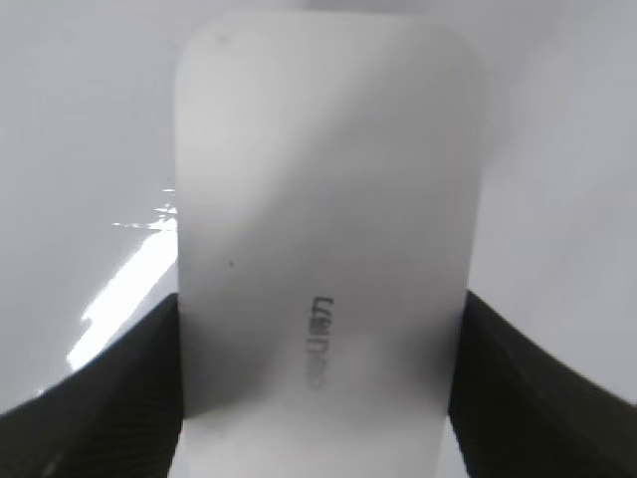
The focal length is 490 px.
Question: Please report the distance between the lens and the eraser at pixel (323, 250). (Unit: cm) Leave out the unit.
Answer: 10.4

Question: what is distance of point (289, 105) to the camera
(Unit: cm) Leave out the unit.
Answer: 9.6

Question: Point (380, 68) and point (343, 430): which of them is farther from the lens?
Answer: point (343, 430)

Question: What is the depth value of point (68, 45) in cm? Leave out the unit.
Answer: 21.1

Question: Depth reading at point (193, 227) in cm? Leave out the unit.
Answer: 10.2

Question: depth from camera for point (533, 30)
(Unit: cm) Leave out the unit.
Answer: 23.4

